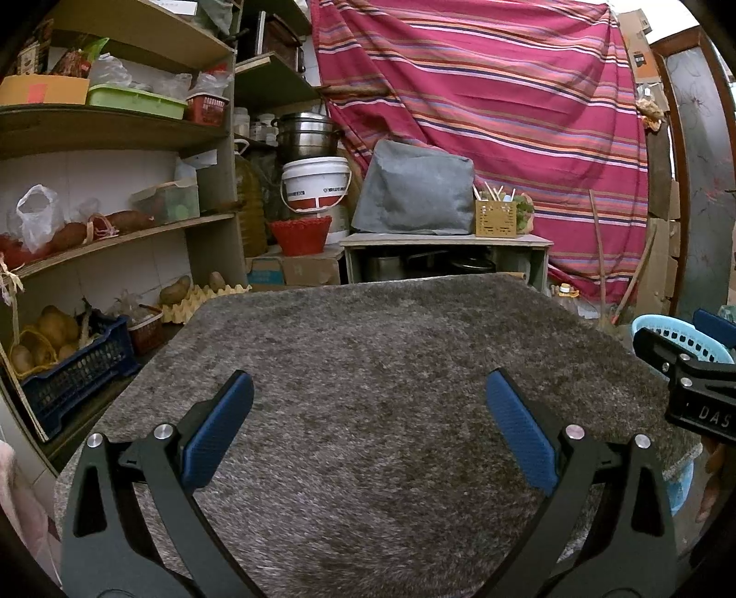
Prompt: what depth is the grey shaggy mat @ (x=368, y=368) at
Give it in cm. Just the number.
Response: 33.7

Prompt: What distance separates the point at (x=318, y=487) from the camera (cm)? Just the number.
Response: 17.8

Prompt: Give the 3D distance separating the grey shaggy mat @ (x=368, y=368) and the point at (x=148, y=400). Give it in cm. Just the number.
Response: 29.0

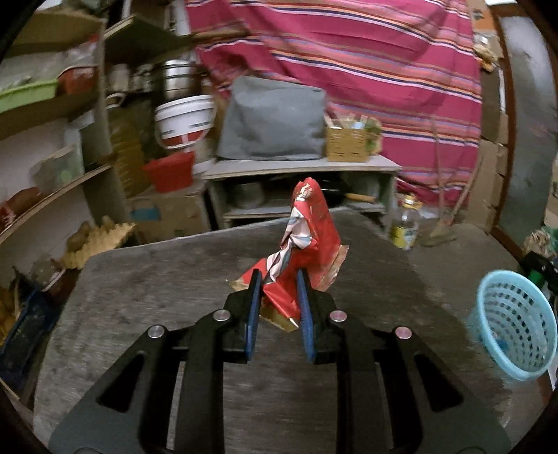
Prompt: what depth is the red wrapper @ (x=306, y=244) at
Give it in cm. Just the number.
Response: 11.9

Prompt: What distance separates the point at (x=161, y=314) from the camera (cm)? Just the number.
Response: 28.6

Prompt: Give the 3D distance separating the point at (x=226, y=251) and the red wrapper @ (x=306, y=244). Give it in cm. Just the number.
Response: 32.6

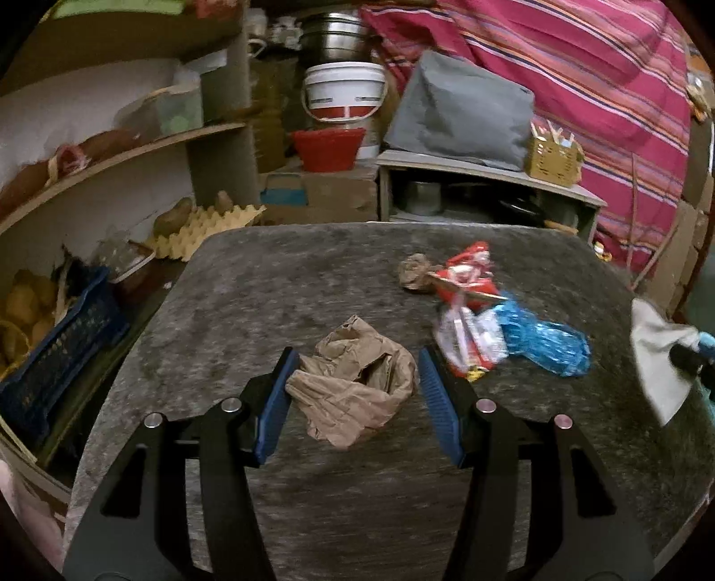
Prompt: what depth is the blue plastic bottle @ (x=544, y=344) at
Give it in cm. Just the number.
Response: 21.0

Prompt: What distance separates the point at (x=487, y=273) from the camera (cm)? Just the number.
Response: 24.3

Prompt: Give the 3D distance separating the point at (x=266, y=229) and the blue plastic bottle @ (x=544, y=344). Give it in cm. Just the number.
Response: 42.5

